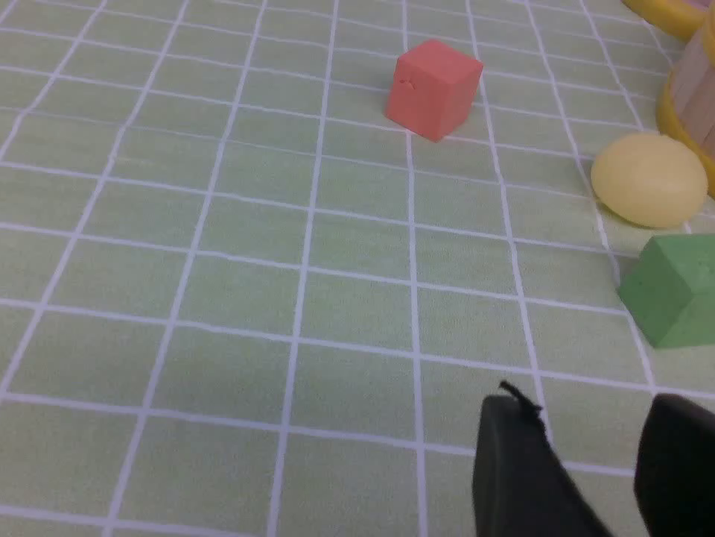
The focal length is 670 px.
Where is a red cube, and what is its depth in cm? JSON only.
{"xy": [436, 71], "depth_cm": 34.7}
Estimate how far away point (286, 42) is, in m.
0.416
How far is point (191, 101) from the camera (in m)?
0.353
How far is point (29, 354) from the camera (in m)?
0.232
